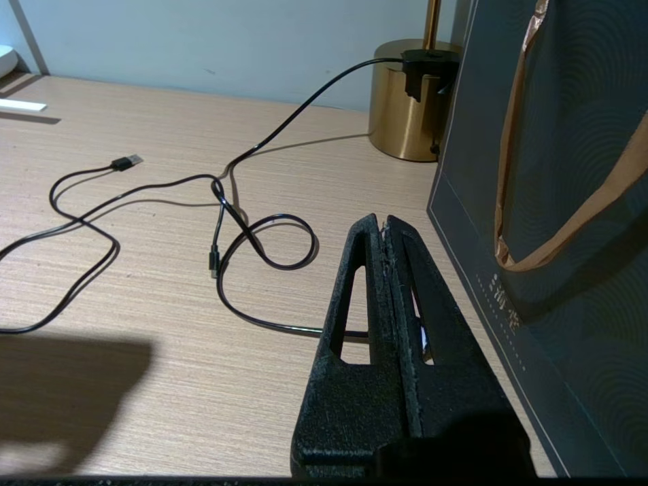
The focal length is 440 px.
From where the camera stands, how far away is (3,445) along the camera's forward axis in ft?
0.911

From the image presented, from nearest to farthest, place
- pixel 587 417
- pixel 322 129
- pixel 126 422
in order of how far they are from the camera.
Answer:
pixel 587 417 < pixel 126 422 < pixel 322 129

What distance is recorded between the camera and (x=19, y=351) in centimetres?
32.5

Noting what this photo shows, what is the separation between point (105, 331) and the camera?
0.339 meters

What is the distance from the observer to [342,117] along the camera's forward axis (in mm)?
593

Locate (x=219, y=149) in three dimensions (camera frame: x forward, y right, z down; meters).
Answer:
(0.523, -0.120, -0.109)

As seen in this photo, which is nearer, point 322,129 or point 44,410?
point 44,410

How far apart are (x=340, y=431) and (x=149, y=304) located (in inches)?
12.67

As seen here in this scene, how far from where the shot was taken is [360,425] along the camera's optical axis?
0.069 metres

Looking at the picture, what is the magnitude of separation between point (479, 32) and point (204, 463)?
1.098ft

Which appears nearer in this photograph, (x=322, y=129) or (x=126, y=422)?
(x=126, y=422)

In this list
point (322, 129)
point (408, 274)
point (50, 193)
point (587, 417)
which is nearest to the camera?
point (408, 274)

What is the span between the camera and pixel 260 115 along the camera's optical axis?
1.930ft

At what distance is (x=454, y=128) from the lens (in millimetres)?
362

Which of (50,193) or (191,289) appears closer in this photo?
(191,289)

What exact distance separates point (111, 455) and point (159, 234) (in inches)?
7.85

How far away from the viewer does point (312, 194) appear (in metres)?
0.466

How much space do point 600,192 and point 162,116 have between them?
0.537 metres

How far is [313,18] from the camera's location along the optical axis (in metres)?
0.544

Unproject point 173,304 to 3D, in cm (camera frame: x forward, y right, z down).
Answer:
(35.7, -11.9, 4.9)

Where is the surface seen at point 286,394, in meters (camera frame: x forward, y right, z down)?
(0.301, -0.025, 0.102)

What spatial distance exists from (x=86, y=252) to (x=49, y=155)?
182mm

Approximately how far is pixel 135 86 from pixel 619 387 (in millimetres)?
665
